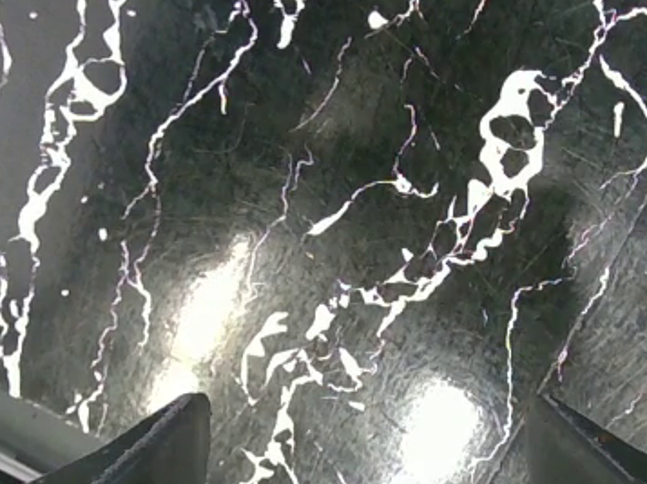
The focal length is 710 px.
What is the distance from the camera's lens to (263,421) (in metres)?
0.28

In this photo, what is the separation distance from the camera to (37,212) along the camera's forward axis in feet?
0.96

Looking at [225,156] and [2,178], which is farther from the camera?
[2,178]

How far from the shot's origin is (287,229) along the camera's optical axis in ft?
0.89

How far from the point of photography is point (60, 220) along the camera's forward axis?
11.47 inches

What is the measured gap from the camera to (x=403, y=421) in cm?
26.8

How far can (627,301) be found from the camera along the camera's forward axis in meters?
0.25

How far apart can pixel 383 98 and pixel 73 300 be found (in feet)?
0.48

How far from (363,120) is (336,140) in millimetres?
12

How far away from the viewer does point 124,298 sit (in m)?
0.29

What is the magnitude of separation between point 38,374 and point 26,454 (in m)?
0.04

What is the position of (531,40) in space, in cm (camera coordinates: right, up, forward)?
(7.2, 6.9, 24.7)

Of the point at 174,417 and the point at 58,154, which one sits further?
the point at 58,154

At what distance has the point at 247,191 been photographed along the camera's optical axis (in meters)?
0.27

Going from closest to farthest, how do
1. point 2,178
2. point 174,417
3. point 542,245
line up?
1. point 174,417
2. point 542,245
3. point 2,178

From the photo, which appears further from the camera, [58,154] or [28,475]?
[28,475]

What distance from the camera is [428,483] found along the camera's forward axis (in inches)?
10.55

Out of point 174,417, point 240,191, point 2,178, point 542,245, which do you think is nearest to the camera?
point 174,417

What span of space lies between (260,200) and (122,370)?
92 mm

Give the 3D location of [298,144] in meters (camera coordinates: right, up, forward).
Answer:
(-0.009, 0.035, 0.268)

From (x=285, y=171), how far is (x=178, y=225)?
0.05 m

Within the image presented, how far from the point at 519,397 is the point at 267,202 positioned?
120 mm

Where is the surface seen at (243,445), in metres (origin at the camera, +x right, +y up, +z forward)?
(-0.032, -0.082, 0.283)
